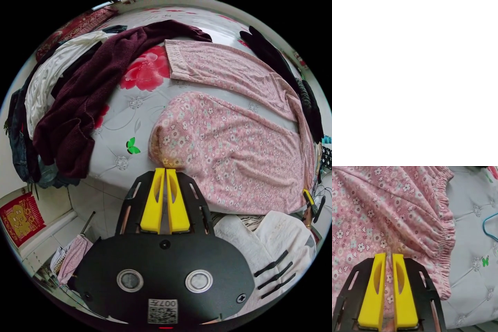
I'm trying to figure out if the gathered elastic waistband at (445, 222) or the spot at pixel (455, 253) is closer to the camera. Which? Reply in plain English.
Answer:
Looks like the gathered elastic waistband at (445, 222).
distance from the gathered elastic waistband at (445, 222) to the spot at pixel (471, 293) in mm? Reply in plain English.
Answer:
~219 millimeters
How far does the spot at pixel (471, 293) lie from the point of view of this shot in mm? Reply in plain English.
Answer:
About 286 millimeters from the camera.
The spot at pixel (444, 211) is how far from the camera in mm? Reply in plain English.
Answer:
The depth is 195 millimeters.
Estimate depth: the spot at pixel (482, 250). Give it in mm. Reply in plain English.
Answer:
I'd estimate 313 millimeters.
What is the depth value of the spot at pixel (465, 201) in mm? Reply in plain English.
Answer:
Around 302 millimeters.
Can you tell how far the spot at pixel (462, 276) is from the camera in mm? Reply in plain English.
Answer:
Somewhere near 272 millimeters.
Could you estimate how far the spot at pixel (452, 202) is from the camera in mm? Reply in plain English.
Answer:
Somewhere near 280 millimeters.
